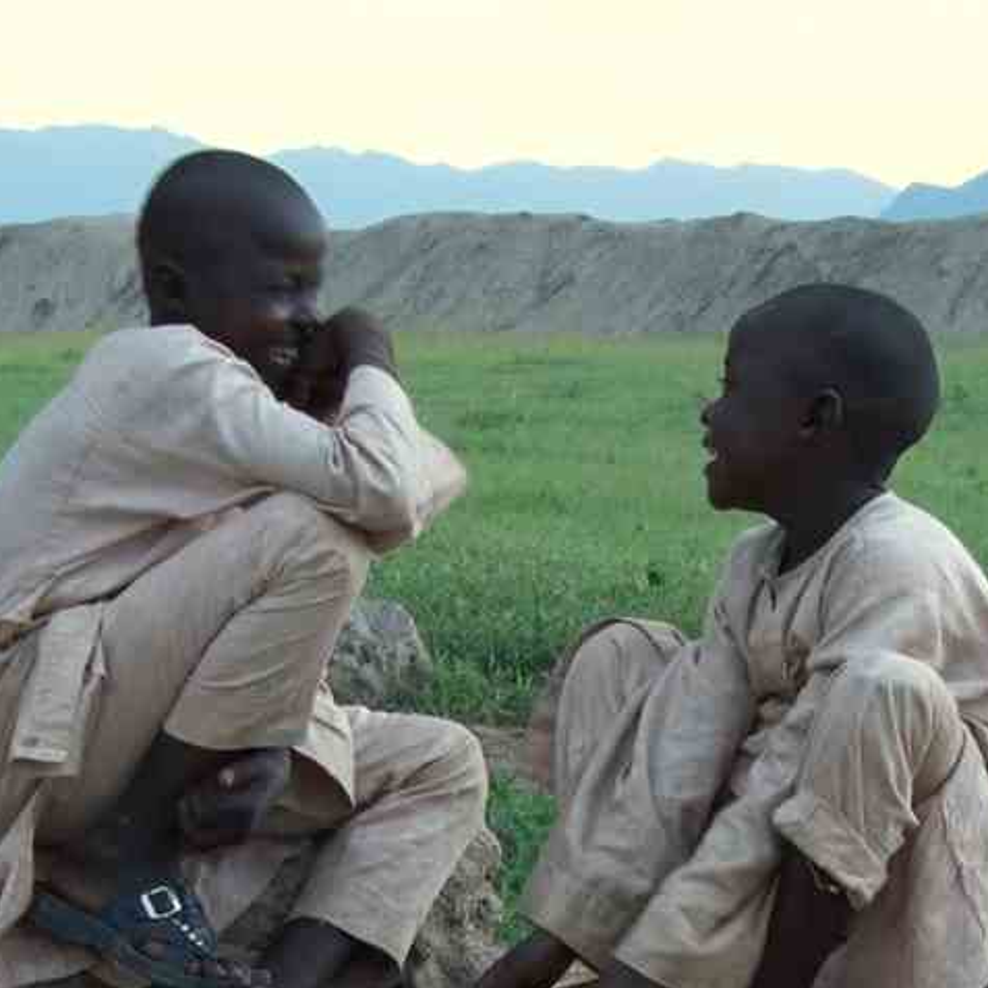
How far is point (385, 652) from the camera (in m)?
7.359
